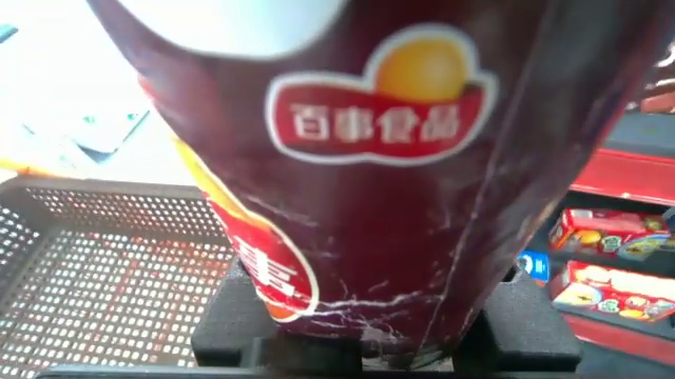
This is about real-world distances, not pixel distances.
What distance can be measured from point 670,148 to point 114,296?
57.3cm

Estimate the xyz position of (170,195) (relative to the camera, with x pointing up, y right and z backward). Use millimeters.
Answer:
(-1, -185, -380)

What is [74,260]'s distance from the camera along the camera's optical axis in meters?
0.430

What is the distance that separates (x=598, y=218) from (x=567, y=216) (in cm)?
4.8

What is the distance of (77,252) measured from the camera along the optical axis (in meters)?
0.436

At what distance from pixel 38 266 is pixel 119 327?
5.99 inches

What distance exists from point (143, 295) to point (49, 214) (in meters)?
0.177

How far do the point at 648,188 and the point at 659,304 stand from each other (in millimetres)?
374

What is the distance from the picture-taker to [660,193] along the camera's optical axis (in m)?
0.289

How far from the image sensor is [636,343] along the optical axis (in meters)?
0.568

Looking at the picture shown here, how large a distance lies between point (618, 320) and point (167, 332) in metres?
0.696

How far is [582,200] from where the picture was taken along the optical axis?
61.8cm

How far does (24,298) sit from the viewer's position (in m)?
0.408

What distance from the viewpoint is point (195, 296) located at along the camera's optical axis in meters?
0.393

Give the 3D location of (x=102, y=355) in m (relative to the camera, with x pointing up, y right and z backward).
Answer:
(-0.174, -0.252, -0.367)

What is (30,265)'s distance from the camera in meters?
0.430

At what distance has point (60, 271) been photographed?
42.4 centimetres

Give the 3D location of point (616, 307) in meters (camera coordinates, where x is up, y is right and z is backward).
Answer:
(-0.186, 0.455, -0.554)
